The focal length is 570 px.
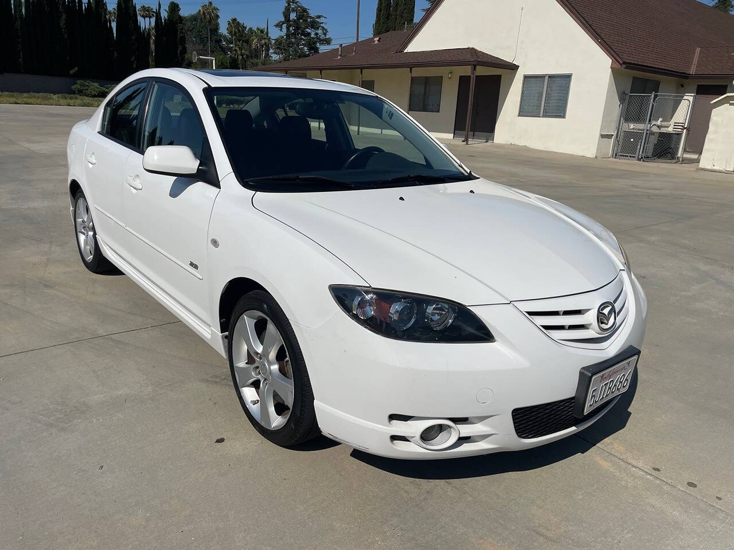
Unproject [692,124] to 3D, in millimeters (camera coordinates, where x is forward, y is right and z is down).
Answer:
(21172, 12172, -5630)

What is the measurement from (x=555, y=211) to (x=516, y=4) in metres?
20.7

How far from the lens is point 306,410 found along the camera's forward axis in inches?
91.7

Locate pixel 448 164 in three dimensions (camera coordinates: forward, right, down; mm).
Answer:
(3781, 546, -737)

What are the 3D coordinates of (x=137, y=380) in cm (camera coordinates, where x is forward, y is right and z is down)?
(316, -128, 59)

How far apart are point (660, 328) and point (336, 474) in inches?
118

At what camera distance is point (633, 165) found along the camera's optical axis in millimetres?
17359

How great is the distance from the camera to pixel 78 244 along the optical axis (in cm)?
503

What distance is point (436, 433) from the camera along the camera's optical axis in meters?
2.17

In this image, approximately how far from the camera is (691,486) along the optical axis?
8.26 feet

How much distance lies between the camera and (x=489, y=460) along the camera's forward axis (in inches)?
103

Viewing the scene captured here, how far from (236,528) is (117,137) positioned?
306 centimetres

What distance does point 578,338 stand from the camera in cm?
224

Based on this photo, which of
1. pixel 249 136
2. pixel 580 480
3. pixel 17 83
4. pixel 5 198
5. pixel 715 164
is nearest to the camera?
pixel 580 480

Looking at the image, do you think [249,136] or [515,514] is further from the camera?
[249,136]

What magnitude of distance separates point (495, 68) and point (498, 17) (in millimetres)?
2085

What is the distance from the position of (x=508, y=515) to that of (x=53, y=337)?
2.96 metres

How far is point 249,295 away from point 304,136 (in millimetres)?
1200

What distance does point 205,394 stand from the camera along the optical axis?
3047mm

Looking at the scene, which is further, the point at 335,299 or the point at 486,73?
the point at 486,73

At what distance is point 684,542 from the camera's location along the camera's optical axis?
2180mm

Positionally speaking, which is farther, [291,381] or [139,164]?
[139,164]

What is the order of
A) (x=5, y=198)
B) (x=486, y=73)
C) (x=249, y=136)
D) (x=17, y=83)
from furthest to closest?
(x=17, y=83), (x=486, y=73), (x=5, y=198), (x=249, y=136)
